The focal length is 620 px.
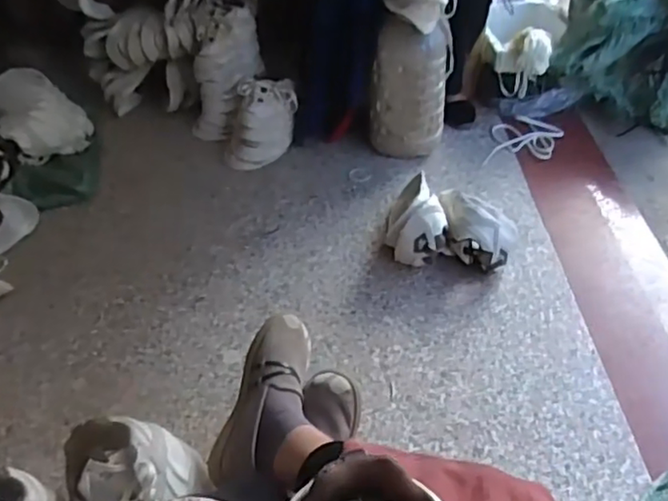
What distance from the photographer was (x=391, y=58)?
1.40m

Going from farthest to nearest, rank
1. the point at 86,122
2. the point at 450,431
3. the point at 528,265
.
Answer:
the point at 86,122 → the point at 528,265 → the point at 450,431

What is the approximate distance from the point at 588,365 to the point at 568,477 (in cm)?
22.4

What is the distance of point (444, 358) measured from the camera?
106.8 centimetres

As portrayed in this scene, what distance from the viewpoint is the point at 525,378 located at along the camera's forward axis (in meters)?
1.03

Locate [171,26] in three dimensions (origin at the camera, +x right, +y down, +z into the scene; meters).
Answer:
(-0.438, -0.606, 1.676)

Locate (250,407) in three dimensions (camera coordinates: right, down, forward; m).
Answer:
(-0.108, 0.203, 0.802)

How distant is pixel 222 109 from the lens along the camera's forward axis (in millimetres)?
1638

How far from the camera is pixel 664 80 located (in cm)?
161.8

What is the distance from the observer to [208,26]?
1650mm

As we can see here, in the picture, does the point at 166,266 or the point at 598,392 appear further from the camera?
the point at 166,266

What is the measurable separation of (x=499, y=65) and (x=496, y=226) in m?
0.73

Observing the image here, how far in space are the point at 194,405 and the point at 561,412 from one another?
1.923 feet

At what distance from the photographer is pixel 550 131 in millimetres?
1622

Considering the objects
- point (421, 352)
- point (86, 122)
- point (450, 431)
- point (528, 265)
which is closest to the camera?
point (450, 431)

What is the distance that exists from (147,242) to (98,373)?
338 mm

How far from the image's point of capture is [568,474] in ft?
2.95

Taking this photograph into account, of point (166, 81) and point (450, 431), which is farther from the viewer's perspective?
point (166, 81)

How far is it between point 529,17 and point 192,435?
155.0 centimetres

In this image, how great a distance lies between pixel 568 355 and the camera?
3.484ft

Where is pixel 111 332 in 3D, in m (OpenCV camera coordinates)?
(-0.401, 0.148, 1.125)

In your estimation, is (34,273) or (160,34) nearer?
(34,273)

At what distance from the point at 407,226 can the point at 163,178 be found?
67.1cm
